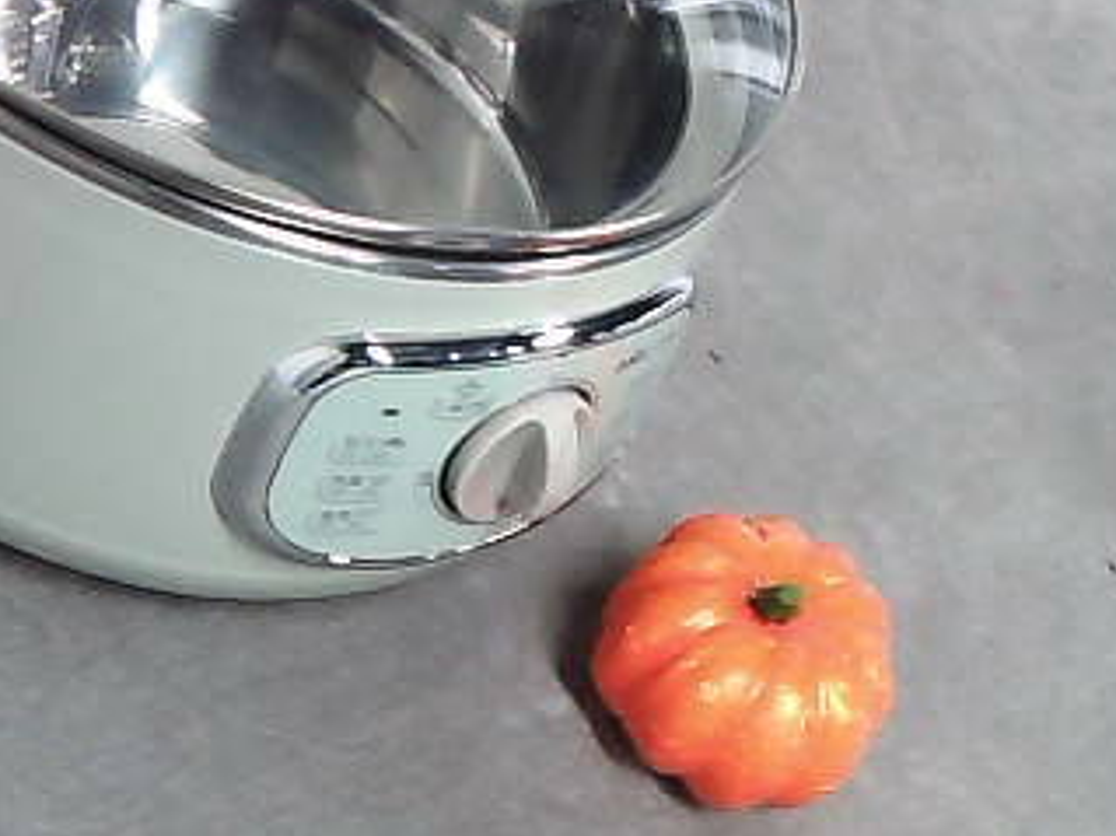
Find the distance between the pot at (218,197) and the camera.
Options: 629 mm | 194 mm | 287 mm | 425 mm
287 mm
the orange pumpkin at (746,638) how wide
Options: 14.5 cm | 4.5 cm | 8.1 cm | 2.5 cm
8.1 cm
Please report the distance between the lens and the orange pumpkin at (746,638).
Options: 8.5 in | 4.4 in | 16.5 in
16.5 in
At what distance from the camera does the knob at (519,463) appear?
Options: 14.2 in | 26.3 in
14.2 in
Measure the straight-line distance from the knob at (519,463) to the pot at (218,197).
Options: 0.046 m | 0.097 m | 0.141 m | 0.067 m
0.097 m
